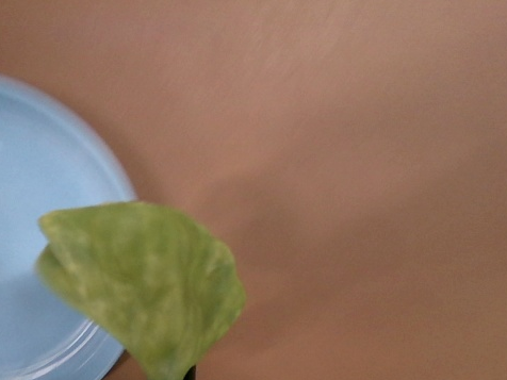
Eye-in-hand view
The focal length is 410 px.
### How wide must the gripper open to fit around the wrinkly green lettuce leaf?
That'd be about 6.2 cm.

